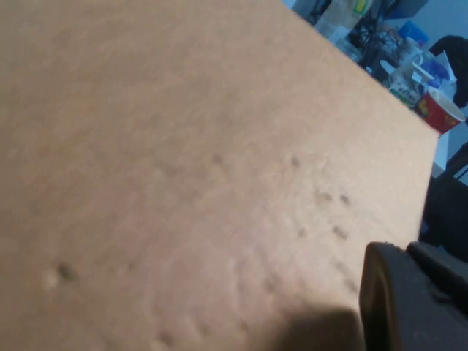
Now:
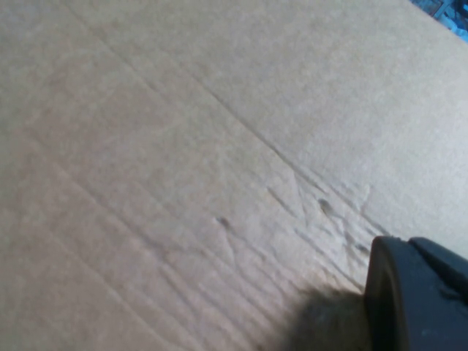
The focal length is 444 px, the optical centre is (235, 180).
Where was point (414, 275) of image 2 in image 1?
on the gripper
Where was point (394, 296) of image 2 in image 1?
on the gripper
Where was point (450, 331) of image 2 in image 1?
on the gripper
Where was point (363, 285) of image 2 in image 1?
on the gripper
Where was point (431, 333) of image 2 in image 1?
on the gripper
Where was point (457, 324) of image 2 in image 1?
on the gripper
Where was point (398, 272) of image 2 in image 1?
on the gripper
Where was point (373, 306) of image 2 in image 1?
on the gripper
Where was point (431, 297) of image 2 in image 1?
on the gripper
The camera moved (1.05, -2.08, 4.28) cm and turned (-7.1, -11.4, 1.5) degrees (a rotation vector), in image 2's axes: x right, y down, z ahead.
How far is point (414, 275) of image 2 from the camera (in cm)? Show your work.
Same point in image 1: it moves with the camera, so can't triangulate
Estimated depth ≈ 9.5 cm
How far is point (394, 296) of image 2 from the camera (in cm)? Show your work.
Same point in image 1: it moves with the camera, so can't triangulate
Estimated depth ≈ 8.7 cm
